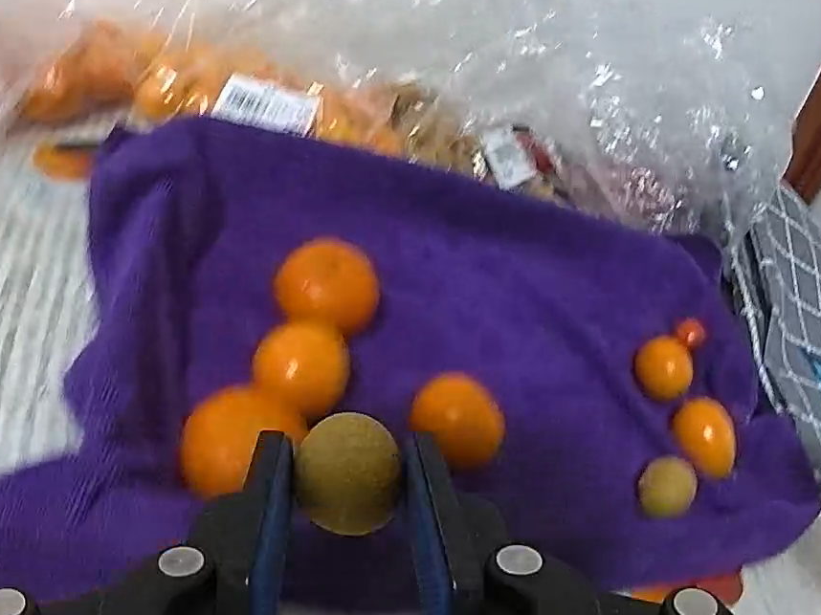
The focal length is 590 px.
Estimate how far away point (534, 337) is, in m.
0.29
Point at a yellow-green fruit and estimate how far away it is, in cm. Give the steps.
Pixel: (347, 471)
Endpoints: (347, 412), (347, 535)
Size in the image = 535 - 412 = 123 px
Physical size ≈ 2.5 cm
Depth = focal length · physical size / size in the image = 590 · 2.5 / 123 = 12.0 cm
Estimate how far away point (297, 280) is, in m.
0.23
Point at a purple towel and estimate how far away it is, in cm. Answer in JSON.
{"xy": [539, 297], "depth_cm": 30.8}
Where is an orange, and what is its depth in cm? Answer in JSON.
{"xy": [454, 406], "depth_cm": 20.2}
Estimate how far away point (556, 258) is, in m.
0.34
